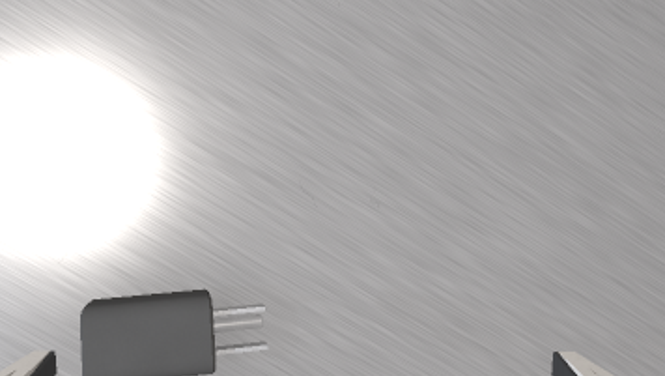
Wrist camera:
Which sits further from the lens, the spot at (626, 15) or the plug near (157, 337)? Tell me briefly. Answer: The spot at (626, 15) is more distant.
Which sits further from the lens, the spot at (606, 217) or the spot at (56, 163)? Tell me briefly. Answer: Probably the spot at (606, 217).
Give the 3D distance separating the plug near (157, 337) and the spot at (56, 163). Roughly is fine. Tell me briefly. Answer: roughly 7 centimetres
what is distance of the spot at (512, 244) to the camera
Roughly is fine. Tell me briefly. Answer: It's roughly 26 centimetres from the lens.
